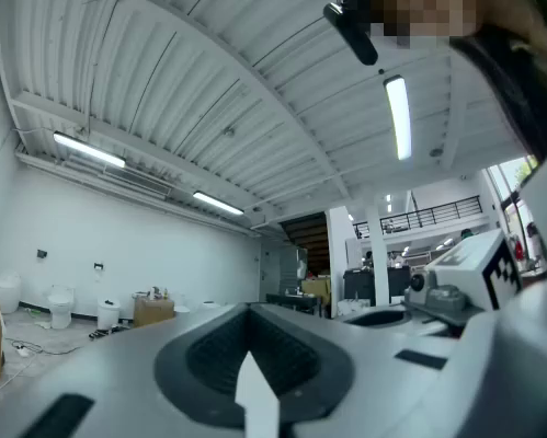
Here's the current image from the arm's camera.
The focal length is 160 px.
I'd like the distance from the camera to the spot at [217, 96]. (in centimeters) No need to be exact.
143 centimeters
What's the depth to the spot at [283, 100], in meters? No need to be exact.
1.48 meters
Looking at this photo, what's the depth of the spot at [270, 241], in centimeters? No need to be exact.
590 centimeters
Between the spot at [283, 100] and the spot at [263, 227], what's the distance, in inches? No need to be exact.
144 inches
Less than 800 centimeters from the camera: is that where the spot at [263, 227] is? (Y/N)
Y
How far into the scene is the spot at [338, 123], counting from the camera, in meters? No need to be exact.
1.80 meters
